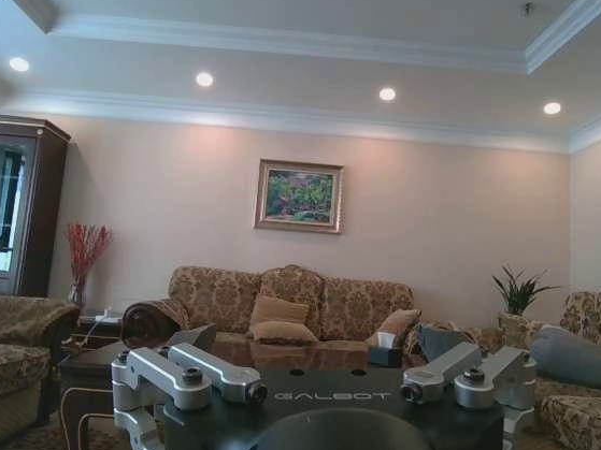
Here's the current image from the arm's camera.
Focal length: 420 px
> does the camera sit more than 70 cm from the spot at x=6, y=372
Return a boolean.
True
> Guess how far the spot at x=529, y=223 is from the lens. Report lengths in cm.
395.4 cm
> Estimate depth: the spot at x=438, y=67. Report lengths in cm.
308.2 cm
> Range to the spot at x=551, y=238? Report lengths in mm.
3942 mm
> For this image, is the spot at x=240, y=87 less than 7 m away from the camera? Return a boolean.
True
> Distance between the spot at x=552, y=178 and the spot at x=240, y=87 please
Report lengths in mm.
3046 mm
